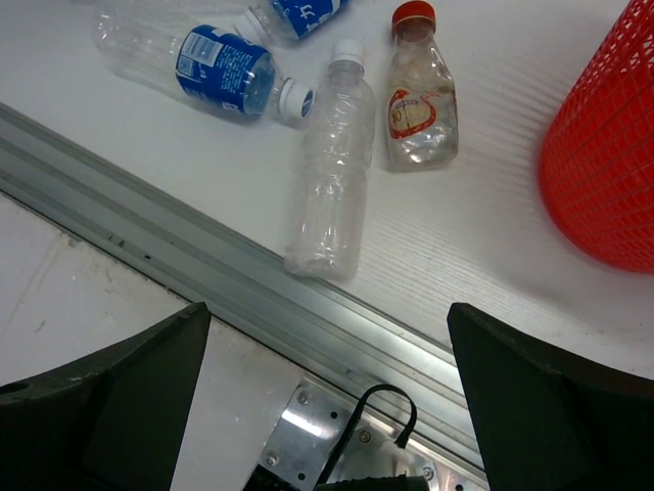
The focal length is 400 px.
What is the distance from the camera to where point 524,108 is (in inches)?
14.58

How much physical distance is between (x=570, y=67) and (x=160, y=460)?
439mm

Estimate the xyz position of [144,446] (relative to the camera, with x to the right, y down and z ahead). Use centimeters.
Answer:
(-4.6, 4.9, 9.8)

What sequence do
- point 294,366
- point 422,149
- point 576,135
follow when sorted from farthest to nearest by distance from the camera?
point 294,366, point 422,149, point 576,135

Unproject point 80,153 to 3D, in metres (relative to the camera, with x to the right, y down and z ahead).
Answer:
(-0.260, -0.097, 0.410)

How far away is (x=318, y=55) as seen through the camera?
1.298ft

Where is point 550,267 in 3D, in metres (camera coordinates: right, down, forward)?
(0.193, 0.017, 0.353)

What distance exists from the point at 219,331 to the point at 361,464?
0.549 ft

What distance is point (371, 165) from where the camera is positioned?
1.245 ft

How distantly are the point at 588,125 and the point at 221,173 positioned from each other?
0.30 metres

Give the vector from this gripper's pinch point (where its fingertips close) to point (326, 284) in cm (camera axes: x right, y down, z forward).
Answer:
(-0.3, 1.0, 22.3)

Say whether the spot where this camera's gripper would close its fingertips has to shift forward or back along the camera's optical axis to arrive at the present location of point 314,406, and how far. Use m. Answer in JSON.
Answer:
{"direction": "forward", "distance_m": 0.191}

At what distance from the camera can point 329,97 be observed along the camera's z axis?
1.162ft

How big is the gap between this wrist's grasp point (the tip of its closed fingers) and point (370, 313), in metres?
0.22

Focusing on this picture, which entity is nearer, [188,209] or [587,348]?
[587,348]

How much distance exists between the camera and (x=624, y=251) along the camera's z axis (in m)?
0.29

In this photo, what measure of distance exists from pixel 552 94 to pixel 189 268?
0.38 meters

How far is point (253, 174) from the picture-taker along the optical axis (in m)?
0.39

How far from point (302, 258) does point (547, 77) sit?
0.28 m

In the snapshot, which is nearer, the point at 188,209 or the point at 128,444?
the point at 128,444

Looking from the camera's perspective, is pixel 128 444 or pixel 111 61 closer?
pixel 128 444

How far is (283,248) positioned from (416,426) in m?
0.20

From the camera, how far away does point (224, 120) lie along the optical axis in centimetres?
39.8

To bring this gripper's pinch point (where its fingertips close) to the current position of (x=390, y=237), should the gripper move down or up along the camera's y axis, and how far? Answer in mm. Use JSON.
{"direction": "up", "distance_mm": 33}

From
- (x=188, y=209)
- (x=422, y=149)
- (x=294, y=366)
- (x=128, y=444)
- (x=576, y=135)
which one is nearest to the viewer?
(x=128, y=444)

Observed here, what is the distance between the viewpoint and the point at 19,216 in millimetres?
403

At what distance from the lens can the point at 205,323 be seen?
14.8 centimetres
